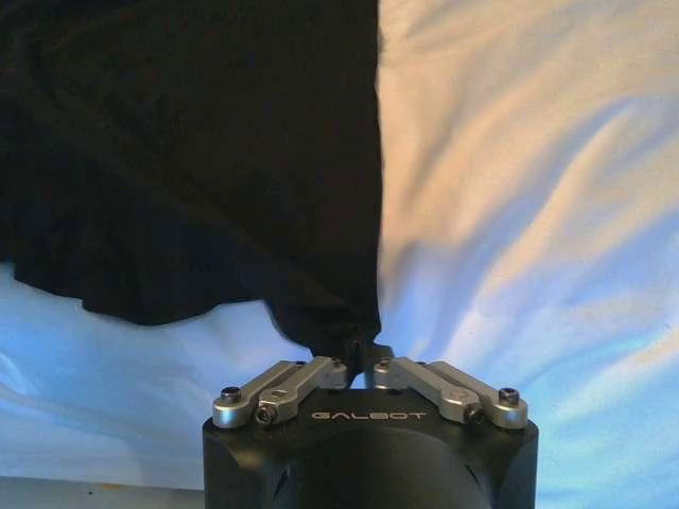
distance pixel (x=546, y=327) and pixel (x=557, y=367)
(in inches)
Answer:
1.1 in
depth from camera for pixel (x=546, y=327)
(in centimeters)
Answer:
26.7 cm
